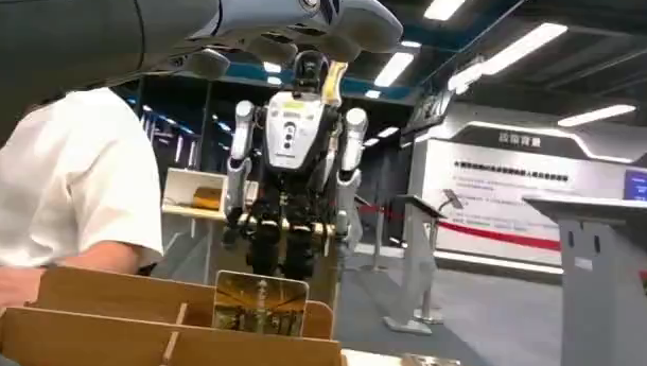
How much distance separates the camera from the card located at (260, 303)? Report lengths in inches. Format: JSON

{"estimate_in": 10.4}

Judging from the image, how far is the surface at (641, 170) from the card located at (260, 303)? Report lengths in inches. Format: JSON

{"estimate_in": 194.2}

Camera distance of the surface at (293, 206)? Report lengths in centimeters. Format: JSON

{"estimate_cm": 197.1}

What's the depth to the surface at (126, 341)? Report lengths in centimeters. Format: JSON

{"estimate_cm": 25.6}

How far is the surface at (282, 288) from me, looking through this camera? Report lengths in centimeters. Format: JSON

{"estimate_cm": 26.2}

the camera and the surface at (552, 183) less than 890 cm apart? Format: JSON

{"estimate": true}

